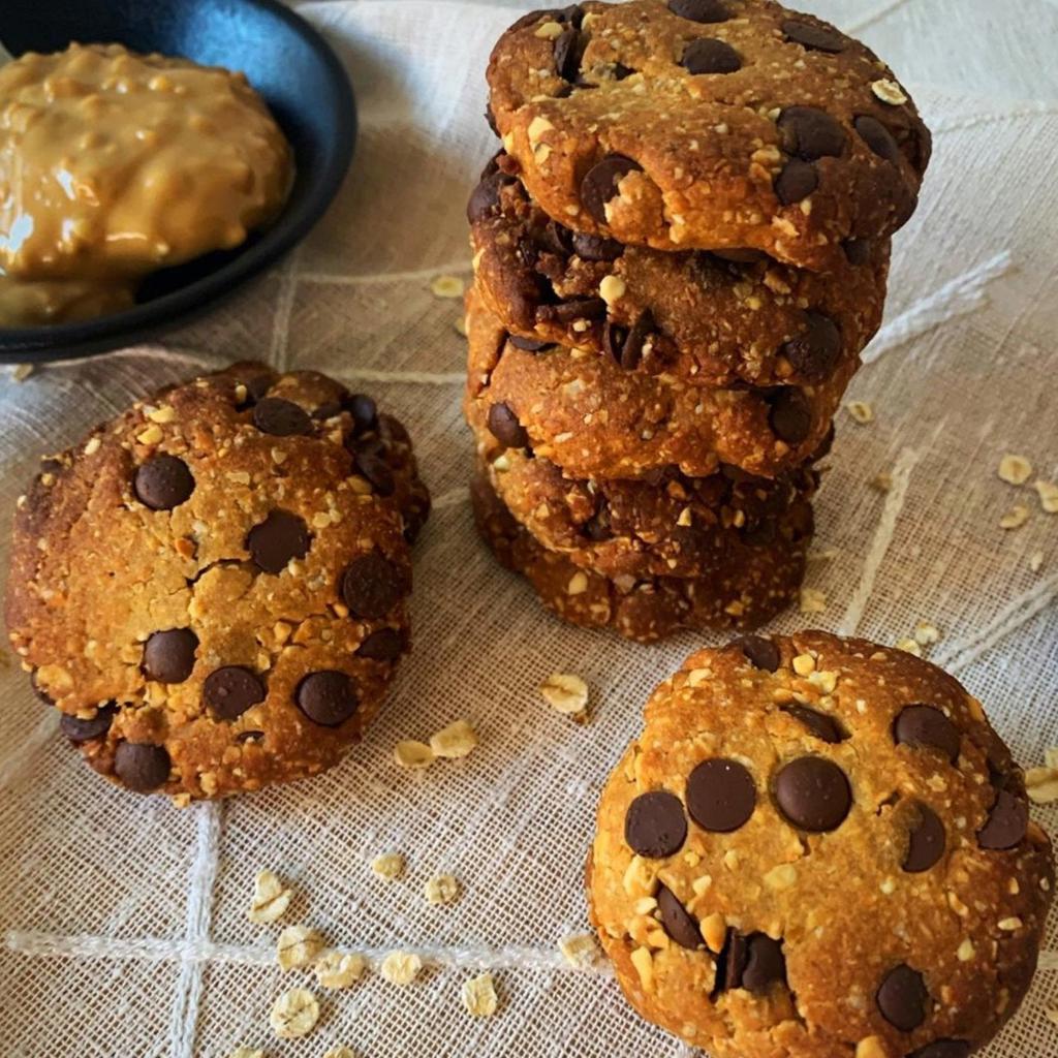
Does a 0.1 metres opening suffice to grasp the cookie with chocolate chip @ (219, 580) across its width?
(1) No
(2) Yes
(2)
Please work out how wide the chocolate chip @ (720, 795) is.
0.010 metres.
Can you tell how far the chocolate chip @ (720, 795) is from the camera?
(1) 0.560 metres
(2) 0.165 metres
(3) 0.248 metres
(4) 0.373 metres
(3)
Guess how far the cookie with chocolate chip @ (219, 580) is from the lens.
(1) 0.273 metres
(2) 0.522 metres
(1)
